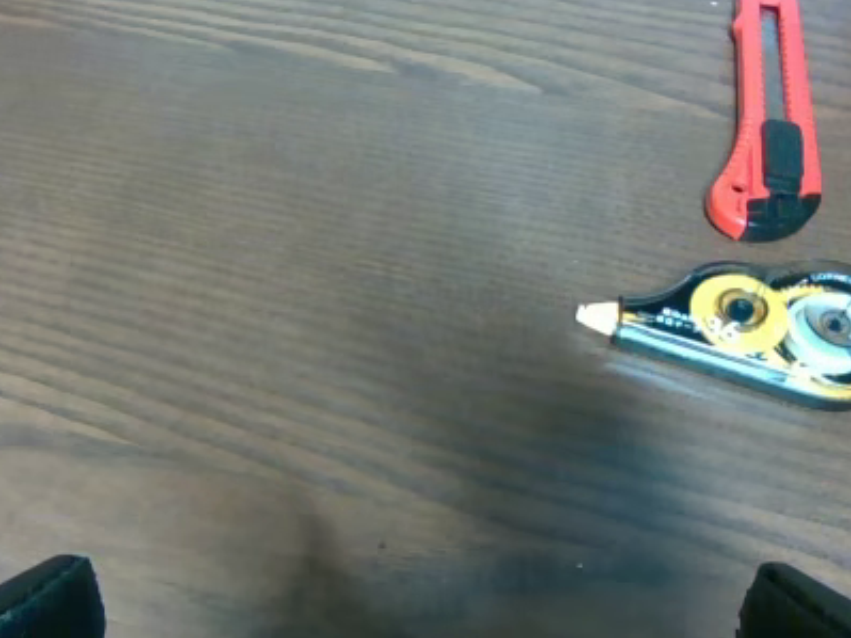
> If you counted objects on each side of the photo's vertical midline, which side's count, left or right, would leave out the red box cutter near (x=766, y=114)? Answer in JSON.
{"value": "left"}
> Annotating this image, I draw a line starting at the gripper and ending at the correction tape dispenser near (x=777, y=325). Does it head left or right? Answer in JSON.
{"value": "right"}
